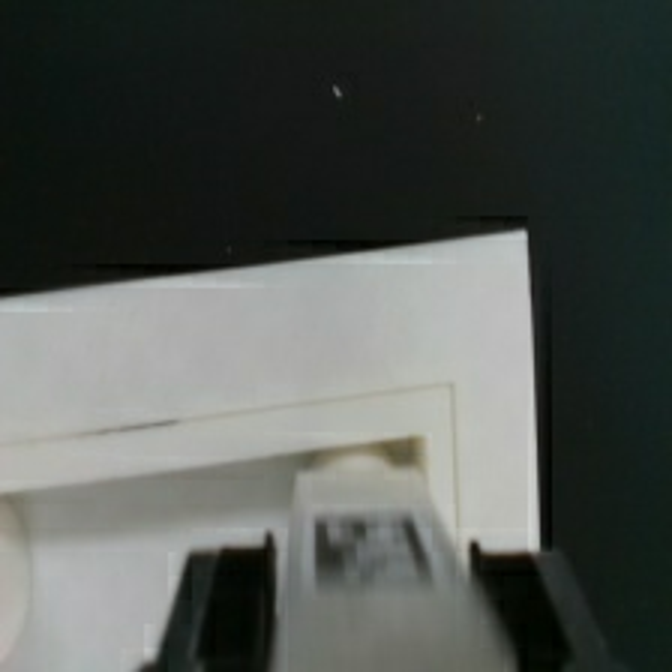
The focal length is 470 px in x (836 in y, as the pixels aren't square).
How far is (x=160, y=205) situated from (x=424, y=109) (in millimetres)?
82

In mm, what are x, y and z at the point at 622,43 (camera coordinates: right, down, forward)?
(87, -50, 147)

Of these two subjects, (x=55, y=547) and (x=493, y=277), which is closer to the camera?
(x=493, y=277)

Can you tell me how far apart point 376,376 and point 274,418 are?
0.026 metres

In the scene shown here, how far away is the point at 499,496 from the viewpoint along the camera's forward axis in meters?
0.121

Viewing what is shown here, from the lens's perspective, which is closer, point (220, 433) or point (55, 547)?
point (220, 433)

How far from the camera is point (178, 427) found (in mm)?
118

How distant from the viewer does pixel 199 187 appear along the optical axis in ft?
0.473

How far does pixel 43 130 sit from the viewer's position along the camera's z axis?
14.2 centimetres

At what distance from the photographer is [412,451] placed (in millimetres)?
124

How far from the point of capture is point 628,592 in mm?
152

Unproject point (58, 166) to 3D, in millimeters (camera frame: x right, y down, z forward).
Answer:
(-84, -28, 142)

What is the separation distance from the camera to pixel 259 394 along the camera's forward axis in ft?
0.387

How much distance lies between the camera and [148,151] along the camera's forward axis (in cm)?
14.3

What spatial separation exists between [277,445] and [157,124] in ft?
0.225

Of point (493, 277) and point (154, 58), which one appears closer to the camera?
point (493, 277)

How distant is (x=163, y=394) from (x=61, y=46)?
0.239 feet

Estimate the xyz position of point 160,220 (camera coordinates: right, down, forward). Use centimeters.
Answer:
(-5.5, -1.9, 14.4)

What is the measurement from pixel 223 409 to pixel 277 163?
4.9cm

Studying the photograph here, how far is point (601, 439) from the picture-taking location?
15.0 centimetres
